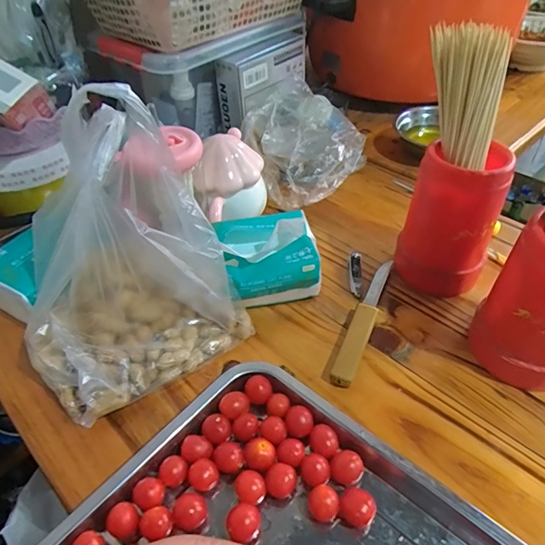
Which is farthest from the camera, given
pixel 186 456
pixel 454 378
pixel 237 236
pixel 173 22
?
pixel 173 22

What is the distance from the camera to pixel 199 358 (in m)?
0.412

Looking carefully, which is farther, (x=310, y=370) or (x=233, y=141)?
(x=233, y=141)

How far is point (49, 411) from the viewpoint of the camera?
38.3 centimetres

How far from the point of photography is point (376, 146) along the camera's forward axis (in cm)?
71.4

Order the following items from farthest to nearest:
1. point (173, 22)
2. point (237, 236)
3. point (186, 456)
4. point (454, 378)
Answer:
point (173, 22)
point (237, 236)
point (454, 378)
point (186, 456)

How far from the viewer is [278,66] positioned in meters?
0.646

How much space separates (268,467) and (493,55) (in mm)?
388

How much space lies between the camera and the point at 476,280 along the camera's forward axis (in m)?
0.472

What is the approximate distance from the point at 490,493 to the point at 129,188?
398 millimetres

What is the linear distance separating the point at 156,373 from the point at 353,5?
63.5cm

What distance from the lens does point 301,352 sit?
428 mm

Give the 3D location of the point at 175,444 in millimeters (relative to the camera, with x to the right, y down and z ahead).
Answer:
(-80, 142, 349)

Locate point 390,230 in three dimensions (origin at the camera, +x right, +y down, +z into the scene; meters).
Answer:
(0.158, -0.056, 0.567)

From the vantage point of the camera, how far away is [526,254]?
0.335 metres

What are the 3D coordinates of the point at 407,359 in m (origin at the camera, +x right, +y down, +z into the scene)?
(0.132, 0.086, 0.417)

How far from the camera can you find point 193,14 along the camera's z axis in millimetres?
534

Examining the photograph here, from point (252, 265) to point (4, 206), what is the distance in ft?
1.236

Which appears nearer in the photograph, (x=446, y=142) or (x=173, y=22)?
(x=446, y=142)

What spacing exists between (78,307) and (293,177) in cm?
32.6

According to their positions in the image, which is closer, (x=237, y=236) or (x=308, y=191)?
(x=237, y=236)

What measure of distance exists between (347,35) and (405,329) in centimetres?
55.5

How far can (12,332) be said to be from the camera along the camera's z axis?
0.454 m
